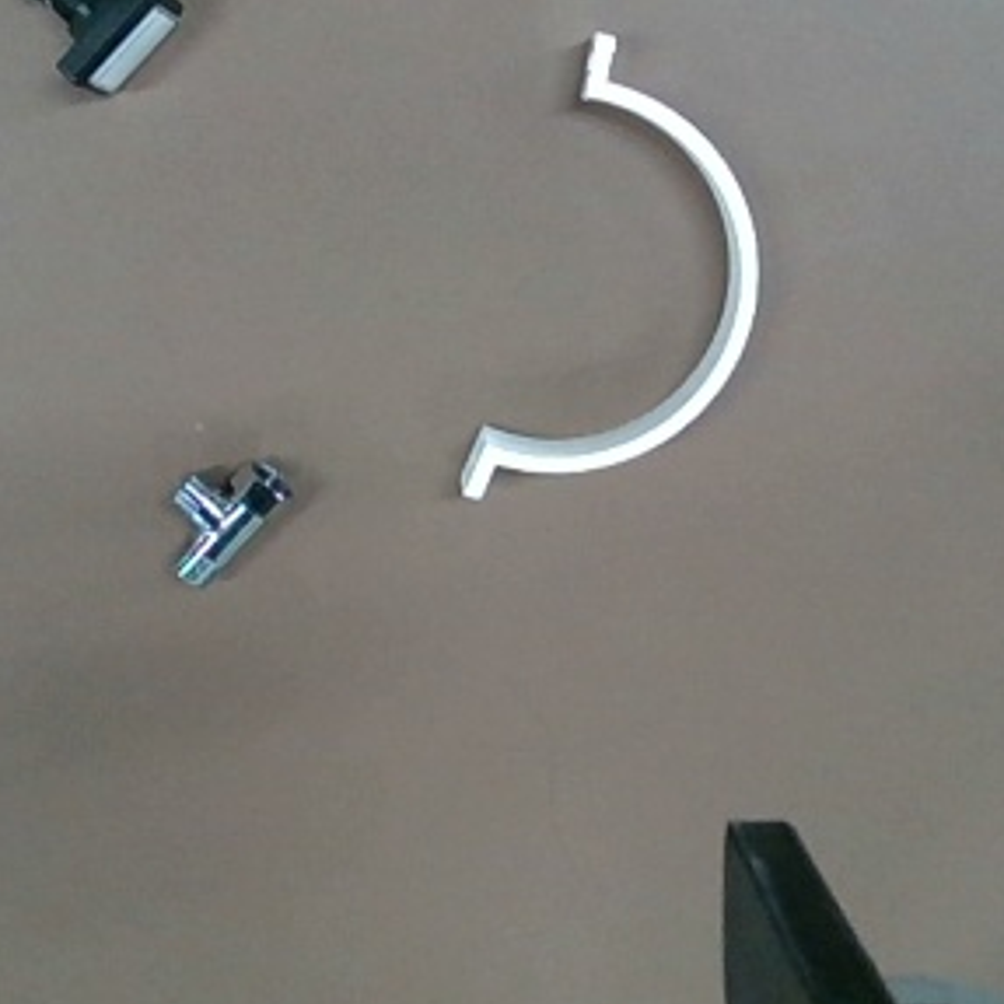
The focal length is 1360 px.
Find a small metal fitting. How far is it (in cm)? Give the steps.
Pixel: (232, 515)
Opposite edges: (184, 480), (246, 541)
Span in the image = sqrt((246 - 184)**2 + (541 - 480)**2) = 87 px
Real span ~ 3.7 cm
Distance = focal length * real span / span in the image = 1360 * 3.7 / 87 = 57.8 cm
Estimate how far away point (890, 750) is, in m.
0.593
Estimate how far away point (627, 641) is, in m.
0.588
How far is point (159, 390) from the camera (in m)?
0.576
